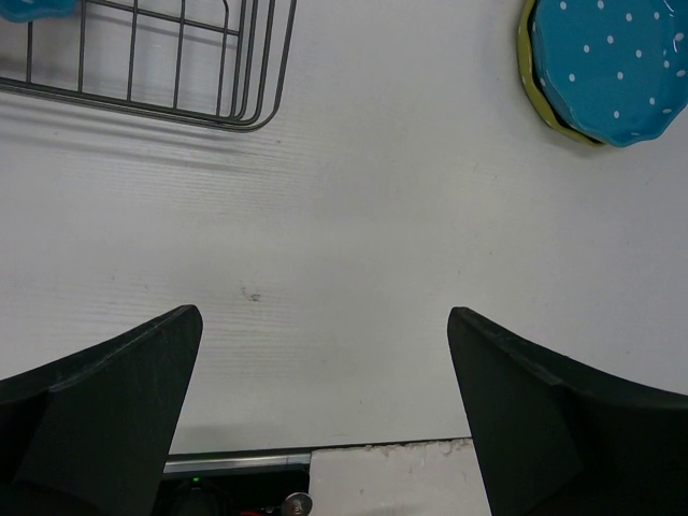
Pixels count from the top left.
[request] How far past the fingertips, in the pointing direction, is the dish rack @ x=129, y=104, in inches?
[reply] 7.6
[request] Estimate the left/right move needed to align the gripper with the dish rack @ x=129, y=104. In inches, please.
[reply] left 5.7
